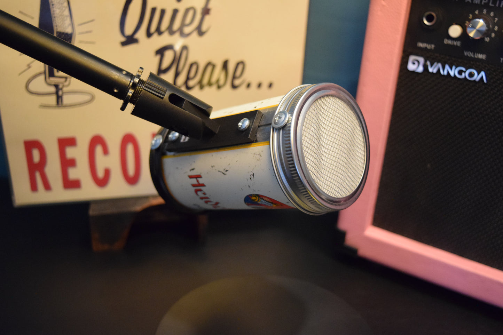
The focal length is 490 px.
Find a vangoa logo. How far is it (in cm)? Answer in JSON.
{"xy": [444, 69], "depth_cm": 32.9}
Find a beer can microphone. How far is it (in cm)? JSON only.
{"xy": [269, 155], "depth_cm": 27.9}
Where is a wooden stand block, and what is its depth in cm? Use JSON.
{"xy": [128, 212], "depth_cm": 39.4}
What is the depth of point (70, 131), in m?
0.386
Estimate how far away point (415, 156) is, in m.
0.353
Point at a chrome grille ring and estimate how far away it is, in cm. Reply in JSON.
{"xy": [321, 148], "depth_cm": 28.4}
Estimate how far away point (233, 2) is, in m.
0.386
